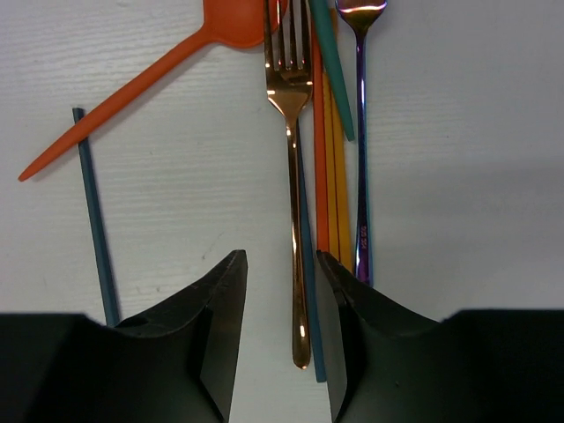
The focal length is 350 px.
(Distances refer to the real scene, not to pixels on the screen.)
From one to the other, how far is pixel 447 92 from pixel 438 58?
1.8 centimetres

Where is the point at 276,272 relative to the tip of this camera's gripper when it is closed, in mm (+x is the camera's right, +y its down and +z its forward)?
(-2, 16, 56)

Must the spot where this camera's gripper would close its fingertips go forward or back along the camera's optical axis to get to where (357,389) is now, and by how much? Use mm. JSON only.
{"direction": "back", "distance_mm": 81}

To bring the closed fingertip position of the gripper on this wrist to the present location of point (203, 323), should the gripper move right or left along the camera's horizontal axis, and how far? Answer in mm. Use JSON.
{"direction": "left", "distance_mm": 17}

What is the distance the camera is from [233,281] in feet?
0.38

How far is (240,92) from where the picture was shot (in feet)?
0.60

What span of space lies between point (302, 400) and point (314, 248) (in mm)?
105

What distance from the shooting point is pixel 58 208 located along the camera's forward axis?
20.0 centimetres

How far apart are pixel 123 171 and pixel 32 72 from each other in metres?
0.07

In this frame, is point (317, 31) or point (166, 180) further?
point (166, 180)

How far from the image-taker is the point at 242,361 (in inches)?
8.65

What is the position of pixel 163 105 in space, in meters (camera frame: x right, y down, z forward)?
(-0.062, -0.056, 0.185)

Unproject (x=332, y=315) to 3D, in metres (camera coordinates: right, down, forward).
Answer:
(0.015, 0.029, 0.096)

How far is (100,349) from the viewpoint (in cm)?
4.0

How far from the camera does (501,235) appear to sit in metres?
0.20

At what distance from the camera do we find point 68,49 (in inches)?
7.10

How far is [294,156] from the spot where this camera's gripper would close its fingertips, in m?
0.06

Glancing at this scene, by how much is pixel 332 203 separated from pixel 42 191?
6.54 inches

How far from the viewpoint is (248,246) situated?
202 mm

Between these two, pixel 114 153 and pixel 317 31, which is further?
pixel 114 153

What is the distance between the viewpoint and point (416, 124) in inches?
7.23

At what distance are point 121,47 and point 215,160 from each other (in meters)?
0.08

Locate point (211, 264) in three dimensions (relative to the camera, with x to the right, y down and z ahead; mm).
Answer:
(-40, 32, 205)

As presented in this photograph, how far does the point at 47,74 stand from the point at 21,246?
0.334 ft
